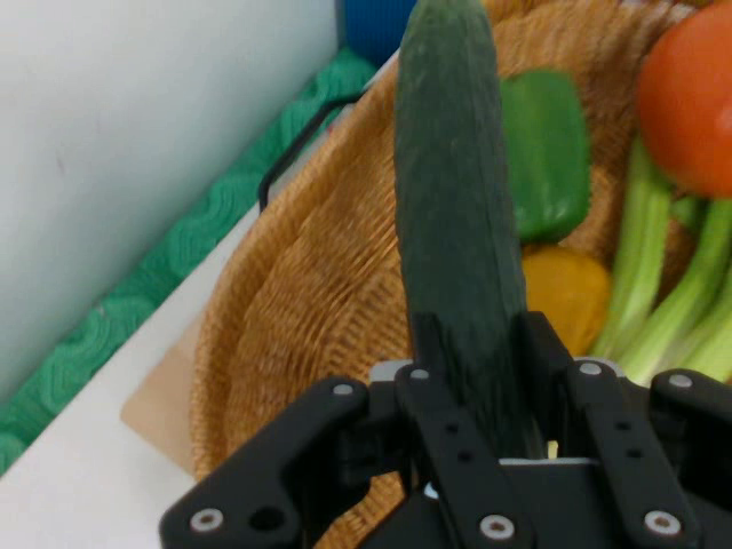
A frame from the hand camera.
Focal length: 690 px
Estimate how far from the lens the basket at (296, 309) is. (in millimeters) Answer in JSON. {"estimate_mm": 350}
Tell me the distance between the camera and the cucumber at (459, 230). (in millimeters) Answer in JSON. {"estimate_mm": 190}
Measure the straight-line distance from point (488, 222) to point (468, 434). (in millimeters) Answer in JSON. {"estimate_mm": 87}
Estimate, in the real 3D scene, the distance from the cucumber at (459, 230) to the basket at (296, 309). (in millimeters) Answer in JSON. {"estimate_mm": 174}
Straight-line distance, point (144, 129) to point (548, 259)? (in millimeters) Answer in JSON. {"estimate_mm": 343}
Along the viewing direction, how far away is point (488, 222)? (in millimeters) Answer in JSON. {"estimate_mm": 193}
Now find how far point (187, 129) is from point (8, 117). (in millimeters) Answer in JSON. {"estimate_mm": 168}
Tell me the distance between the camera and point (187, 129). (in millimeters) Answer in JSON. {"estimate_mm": 571}
